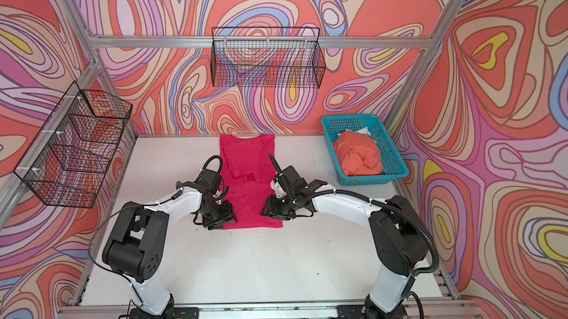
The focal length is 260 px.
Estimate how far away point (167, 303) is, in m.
0.65
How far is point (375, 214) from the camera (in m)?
0.51
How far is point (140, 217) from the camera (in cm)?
52.6
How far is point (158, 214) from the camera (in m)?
0.50
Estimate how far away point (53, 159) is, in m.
0.71
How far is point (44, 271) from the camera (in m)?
0.72
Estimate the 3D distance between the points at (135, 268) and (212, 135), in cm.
87.4
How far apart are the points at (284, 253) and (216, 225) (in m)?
0.25
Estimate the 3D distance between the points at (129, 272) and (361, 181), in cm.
86.2
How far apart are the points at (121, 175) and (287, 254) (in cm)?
77.4
